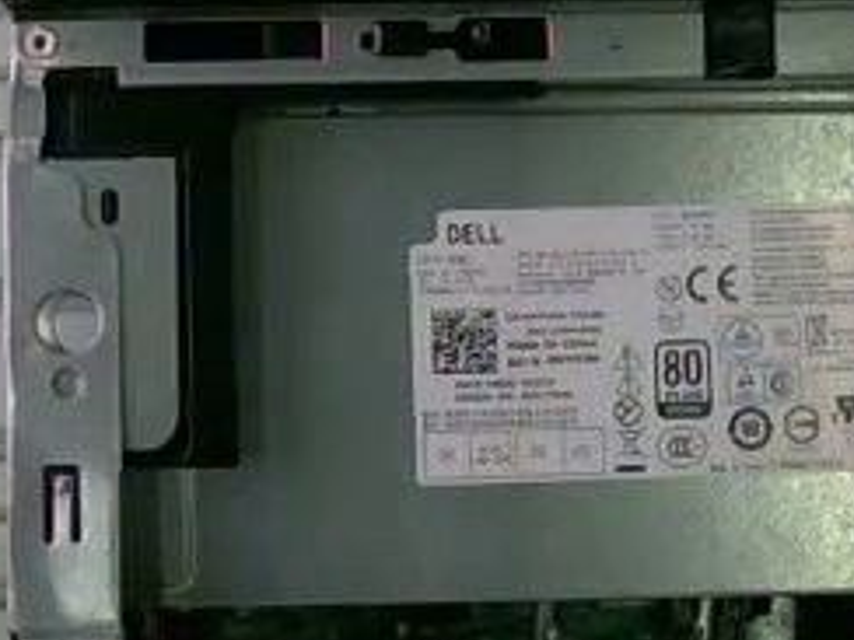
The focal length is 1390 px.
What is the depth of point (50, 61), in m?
0.208
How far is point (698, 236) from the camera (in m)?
0.216
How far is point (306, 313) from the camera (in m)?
0.216
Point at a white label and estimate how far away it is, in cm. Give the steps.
Location: (624, 344)
Edge pixels: (654, 206), (662, 475)
Apparent size = √((662 - 654)² + (475 - 206)²) = 269 px
True size ≈ 4.2 cm
Depth = focal length · true size / apparent size = 1390 · 4.2 / 269 = 21.7 cm
